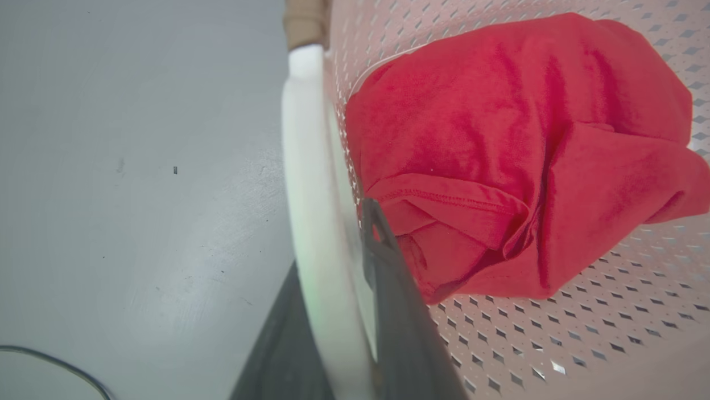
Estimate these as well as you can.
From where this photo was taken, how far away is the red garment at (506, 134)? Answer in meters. Roughly 0.225 meters
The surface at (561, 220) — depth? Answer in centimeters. Roughly 22.8 centimeters
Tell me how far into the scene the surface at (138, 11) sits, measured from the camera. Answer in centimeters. Roughly 34.0 centimeters
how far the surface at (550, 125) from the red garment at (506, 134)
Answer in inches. Roughly 1.5 inches
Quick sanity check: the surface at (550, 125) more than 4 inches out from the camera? Yes
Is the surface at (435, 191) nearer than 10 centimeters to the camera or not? No
